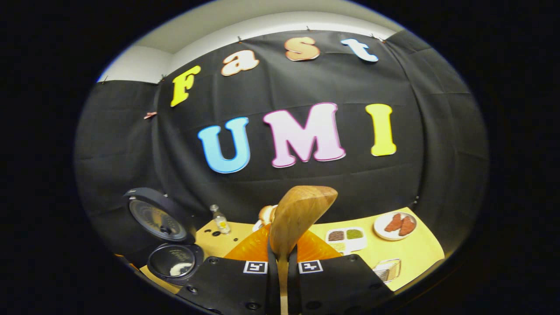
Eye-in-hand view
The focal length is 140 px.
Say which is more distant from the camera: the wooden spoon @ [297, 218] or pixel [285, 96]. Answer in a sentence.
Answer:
Between the wooden spoon @ [297, 218] and pixel [285, 96], the one lying at greater depth is pixel [285, 96].
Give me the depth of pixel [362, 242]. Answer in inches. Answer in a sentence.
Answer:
In this image, the depth of pixel [362, 242] is roughly 14.9 inches.
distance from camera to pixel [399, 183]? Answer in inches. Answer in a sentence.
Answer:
The camera is separated from pixel [399, 183] by 23.8 inches.
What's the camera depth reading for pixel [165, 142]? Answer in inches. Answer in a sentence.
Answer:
The depth at pixel [165, 142] is 26.8 inches.
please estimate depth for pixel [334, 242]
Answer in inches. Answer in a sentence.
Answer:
Pixel [334, 242] lies at roughly 17.1 inches from the camera.
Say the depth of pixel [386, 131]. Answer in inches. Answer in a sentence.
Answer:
From where the picture was taken, pixel [386, 131] is about 23.1 inches away.
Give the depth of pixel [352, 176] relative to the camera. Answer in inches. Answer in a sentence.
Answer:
The camera sees pixel [352, 176] at a depth of 25.3 inches.
